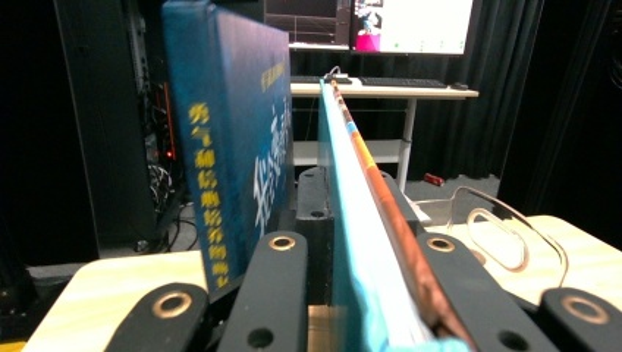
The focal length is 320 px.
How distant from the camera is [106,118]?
4.035 ft

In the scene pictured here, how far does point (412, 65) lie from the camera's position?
76.66 inches

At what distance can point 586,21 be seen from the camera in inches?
45.68

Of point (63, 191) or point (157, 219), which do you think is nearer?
point (63, 191)

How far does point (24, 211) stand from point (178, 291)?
141.6cm

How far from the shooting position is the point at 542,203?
4.407 ft

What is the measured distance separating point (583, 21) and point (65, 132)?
184.6 cm

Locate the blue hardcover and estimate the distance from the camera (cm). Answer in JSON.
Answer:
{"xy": [228, 140], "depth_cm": 6.6}

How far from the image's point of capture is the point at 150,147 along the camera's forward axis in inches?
64.54

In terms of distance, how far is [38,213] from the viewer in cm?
109.8

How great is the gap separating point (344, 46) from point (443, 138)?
42.23 inches

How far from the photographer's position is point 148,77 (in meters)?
1.674

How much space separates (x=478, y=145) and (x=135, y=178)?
7.489 ft

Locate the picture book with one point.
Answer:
[367, 220]

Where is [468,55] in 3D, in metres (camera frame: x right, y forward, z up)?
(1.049, 2.117, 0.817)

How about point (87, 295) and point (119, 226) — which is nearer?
point (87, 295)

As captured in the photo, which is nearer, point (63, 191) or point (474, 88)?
point (63, 191)

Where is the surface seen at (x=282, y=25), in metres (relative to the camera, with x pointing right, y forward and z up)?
(-0.151, 1.617, 0.771)

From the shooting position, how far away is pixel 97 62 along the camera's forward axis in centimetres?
115.4
